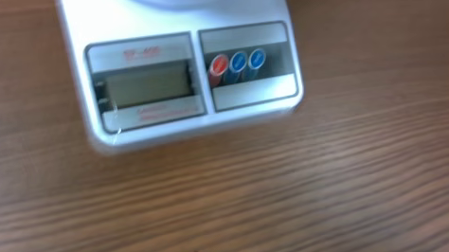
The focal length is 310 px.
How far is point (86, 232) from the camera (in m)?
0.194
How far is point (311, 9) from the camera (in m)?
0.252
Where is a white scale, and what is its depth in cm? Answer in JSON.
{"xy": [188, 67], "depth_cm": 20.0}
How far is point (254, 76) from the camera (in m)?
0.214
